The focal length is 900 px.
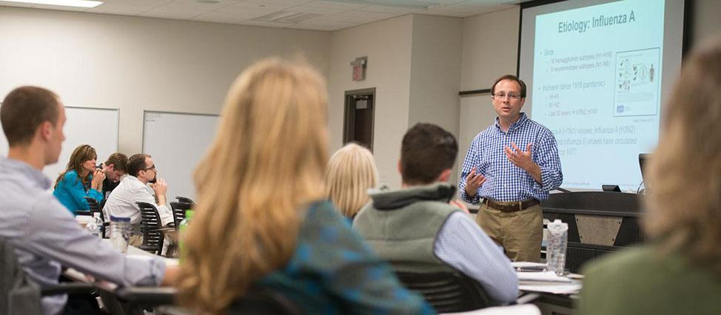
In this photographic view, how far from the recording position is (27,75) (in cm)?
1142

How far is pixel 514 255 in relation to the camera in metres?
5.05

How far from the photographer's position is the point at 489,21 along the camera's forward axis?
1061cm

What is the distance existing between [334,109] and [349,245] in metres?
11.3

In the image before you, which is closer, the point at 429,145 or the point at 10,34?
the point at 429,145

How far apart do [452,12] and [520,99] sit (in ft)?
19.1

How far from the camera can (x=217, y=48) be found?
481 inches

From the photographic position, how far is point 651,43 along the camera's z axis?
8.14 meters

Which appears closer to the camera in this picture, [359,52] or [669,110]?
[669,110]

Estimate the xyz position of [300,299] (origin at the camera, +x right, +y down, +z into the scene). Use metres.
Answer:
(-0.09, 0.21, 1.33)

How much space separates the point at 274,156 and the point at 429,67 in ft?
32.0

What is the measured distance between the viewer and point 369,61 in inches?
464

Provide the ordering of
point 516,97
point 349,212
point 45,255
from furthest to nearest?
1. point 516,97
2. point 349,212
3. point 45,255

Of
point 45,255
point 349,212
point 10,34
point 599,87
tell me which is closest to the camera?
point 45,255

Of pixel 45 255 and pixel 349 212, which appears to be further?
pixel 349 212

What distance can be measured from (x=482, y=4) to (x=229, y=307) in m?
9.03

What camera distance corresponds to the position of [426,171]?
8.97 feet

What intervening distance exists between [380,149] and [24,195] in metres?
9.04

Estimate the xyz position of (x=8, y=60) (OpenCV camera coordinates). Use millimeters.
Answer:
(-4420, -1218, 11312)

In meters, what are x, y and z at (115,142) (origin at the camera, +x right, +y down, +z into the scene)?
(-3.19, -0.19, 11.76)

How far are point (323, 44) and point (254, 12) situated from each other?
5.90ft

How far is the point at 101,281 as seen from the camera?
2531mm

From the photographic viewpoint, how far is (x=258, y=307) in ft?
4.36
